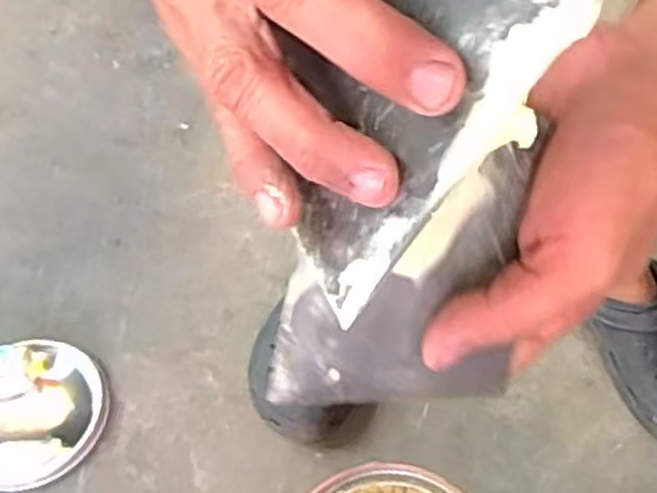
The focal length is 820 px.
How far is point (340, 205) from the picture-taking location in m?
0.254

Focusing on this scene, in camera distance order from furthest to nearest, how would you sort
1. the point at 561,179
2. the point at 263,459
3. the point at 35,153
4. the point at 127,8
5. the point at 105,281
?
the point at 127,8 → the point at 35,153 → the point at 105,281 → the point at 263,459 → the point at 561,179

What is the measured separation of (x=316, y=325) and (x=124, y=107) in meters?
0.830

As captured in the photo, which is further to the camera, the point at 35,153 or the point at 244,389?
the point at 35,153

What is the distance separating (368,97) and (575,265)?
0.275ft

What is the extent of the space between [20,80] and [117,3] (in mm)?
169

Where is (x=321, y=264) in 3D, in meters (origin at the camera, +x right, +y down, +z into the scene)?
(-0.002, 0.006, 0.264)

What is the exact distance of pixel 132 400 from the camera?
0.829 metres

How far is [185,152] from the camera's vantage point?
1.009m

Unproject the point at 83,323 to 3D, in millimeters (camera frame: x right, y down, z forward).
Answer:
(-252, 80, 876)

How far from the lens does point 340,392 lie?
0.963 ft

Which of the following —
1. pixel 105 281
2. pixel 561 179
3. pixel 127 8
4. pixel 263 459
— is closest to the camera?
pixel 561 179

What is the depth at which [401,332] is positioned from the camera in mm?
291

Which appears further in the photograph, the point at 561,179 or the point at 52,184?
the point at 52,184

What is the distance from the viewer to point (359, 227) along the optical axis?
249 millimetres

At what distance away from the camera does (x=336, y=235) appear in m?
0.257

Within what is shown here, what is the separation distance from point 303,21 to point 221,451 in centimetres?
65.0

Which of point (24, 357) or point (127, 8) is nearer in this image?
point (24, 357)

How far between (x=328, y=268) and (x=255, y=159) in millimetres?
42

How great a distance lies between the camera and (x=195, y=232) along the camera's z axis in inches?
37.41

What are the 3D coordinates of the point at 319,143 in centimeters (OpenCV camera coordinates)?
(-0.2, -2.9, 22.7)

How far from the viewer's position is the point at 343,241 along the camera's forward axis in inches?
10.05

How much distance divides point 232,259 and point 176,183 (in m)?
0.128
